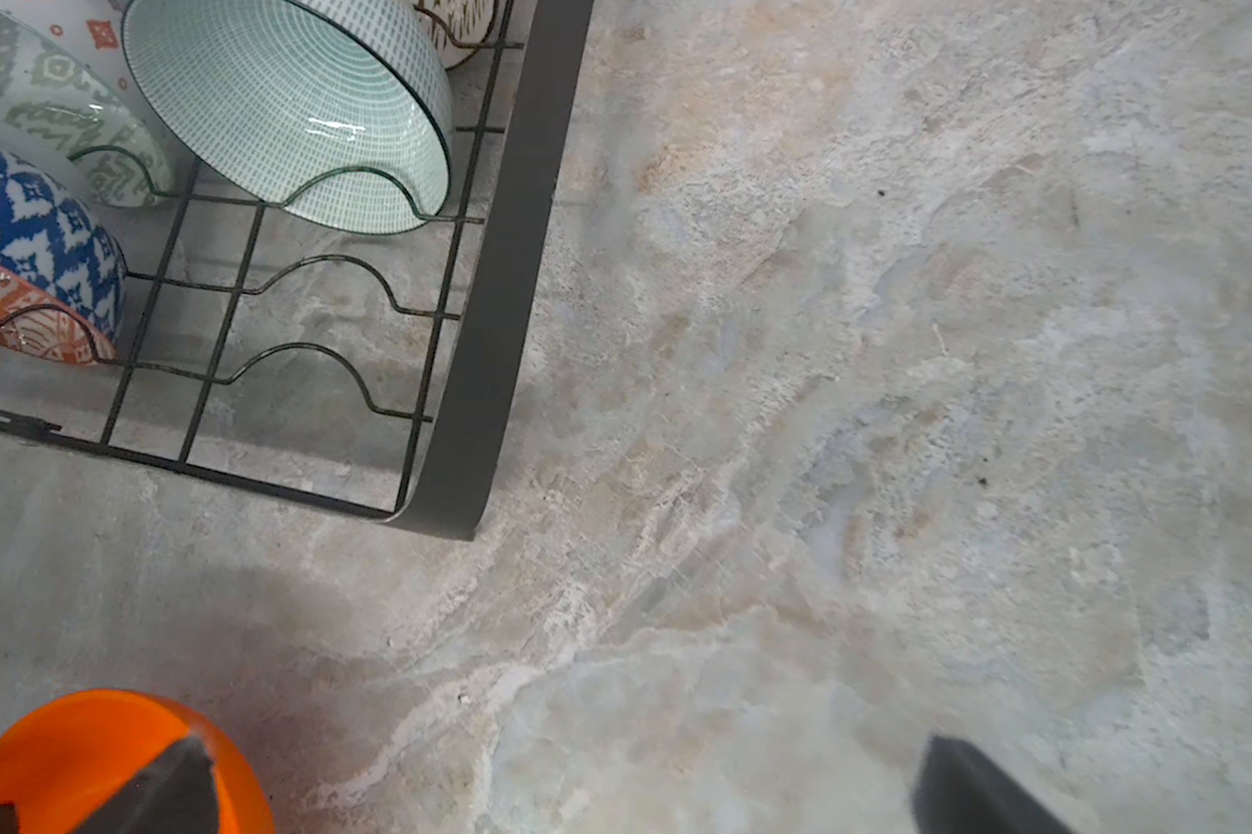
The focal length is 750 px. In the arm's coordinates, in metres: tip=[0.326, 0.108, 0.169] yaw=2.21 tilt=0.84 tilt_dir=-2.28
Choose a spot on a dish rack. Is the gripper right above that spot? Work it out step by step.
Dish rack: pixel (552, 151)
Going straight down, the gripper lands at: (677, 693)
Gap right in the picture ~ -0.034 m
Gap up in the picture ~ 0.174 m
Picture right, in the arm's axes = (cos(yaw), sin(yaw)) = (cos(2.21), sin(2.21)) = (-0.597, 0.803)
Picture up, in the arm's axes = (-sin(yaw), cos(yaw)) = (-0.803, -0.597)
Move = gap right * picture right + gap up * picture up = -0.034 * (-0.597, 0.803) + 0.174 * (-0.803, -0.597) = (-0.119, -0.131) m
Target = tip + move = (0.326, 0.108) + (-0.119, -0.131) = (0.207, -0.023) m
Length of the move = sqrt((-0.119)**2 + (-0.131)**2) = 0.177 m
Lined up (within 0.02 m)? 0.177 >= 0.02, so no
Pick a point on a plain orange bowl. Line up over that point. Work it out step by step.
Plain orange bowl: pixel (81, 754)
Going straight down, the gripper lands at: (677, 693)
Gap right in the picture ~ -0.187 m
Gap up in the picture ~ -0.015 m
Picture right, in the arm's axes = (cos(yaw), sin(yaw)) = (cos(2.21), sin(2.21)) = (-0.597, 0.803)
Picture up, in the arm's axes = (-sin(yaw), cos(yaw)) = (-0.803, -0.597)
Move = gap right * picture right + gap up * picture up = -0.187 * (-0.597, 0.803) + (-0.015) * (-0.803, -0.597) = (0.124, -0.141) m
Target = tip + move = (0.326, 0.108) + (0.124, -0.141) = (0.450, -0.033) m
Length of the move = sqrt(0.124**2 + (-0.141)**2) = 0.188 m
Lined up before the move (within 0.02 m)? 0.188 >= 0.02, so no
